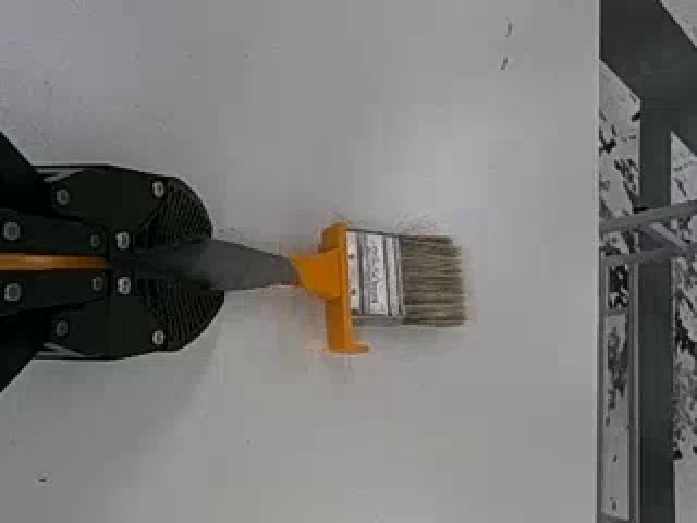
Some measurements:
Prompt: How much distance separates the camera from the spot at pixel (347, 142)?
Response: 27.6 cm

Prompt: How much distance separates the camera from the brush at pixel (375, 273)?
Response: 25.0 cm

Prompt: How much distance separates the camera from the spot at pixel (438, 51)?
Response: 33.5 cm

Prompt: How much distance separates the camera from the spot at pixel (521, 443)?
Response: 31.7 cm

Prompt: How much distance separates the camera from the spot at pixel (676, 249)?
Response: 138.2 cm

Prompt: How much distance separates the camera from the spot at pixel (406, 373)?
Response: 27.2 cm

